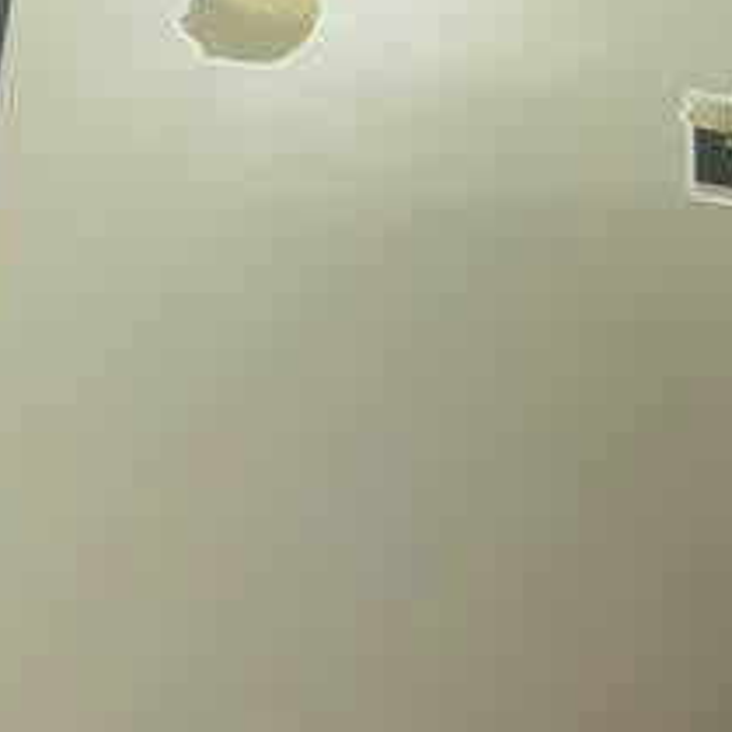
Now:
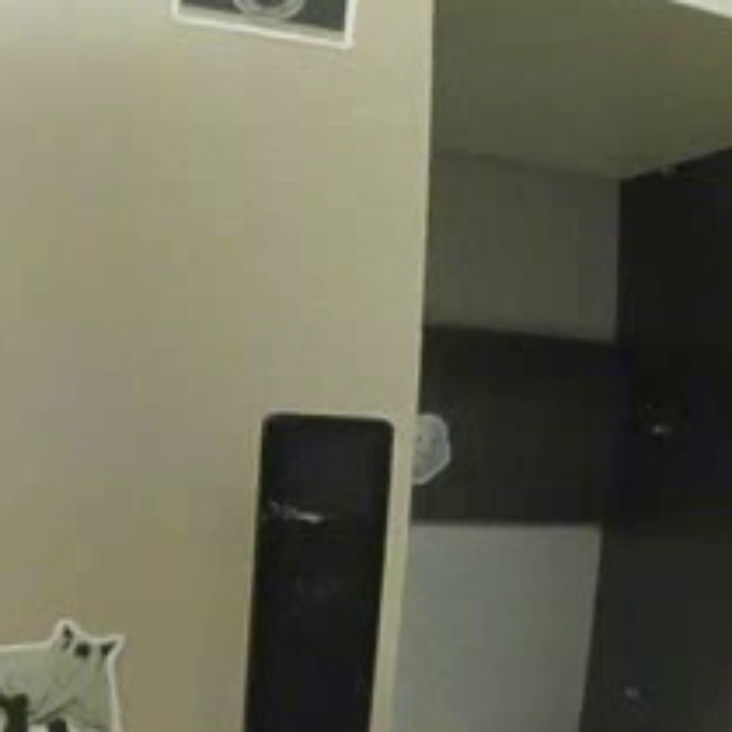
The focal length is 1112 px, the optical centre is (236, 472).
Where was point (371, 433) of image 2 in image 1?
out of view
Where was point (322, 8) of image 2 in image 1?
out of view
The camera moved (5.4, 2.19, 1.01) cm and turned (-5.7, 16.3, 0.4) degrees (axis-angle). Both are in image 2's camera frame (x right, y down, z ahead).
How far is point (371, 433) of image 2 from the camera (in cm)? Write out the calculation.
Match in image 1: out of view, so can't triangulate
Depth by eye ~ 23.7 cm
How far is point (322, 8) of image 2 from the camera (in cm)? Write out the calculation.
Match in image 1: out of view, so can't triangulate
Depth by eye ~ 26.9 cm
